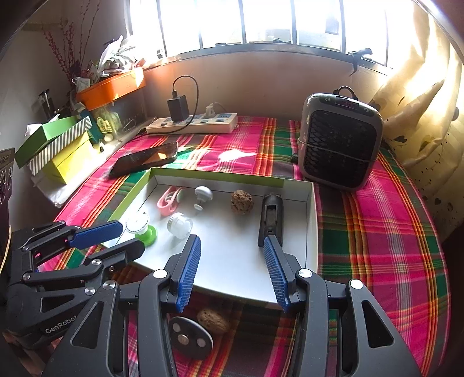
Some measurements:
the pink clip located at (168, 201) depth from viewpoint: 0.231 m
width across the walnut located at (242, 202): 0.027 m
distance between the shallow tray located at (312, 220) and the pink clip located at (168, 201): 0.182 m
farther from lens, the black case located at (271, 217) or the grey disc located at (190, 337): The black case
